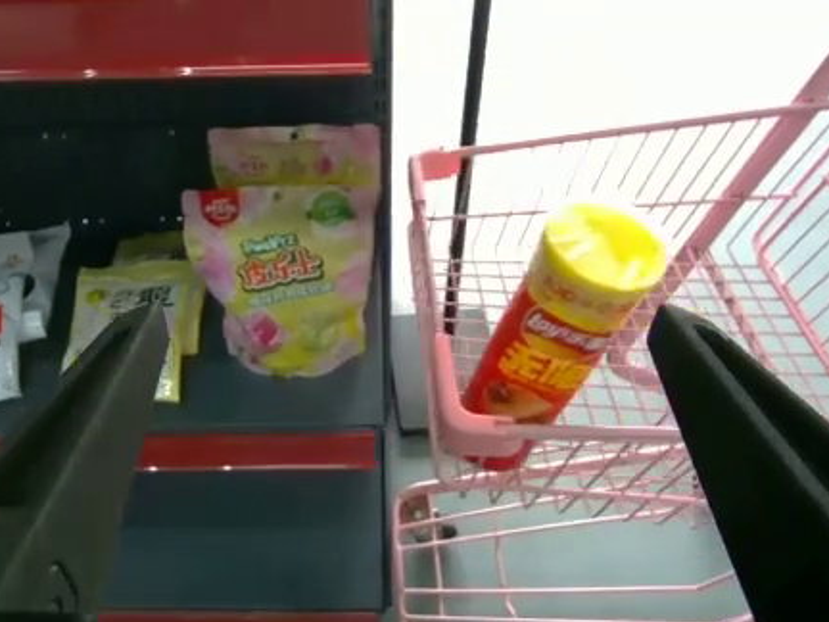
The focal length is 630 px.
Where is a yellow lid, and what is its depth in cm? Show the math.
Pixel: (603, 250)
Edge pixels: (546, 229), (663, 268)
Span in pixels = √((663 - 546)² + (268 - 229)²) = 123 px
Real span ≈ 6.2 cm
Depth = focal length · real span / span in pixels = 630 · 6.2 / 123 = 31.8 cm
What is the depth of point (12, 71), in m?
0.312
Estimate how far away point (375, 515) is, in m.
0.955
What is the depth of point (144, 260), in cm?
75.1
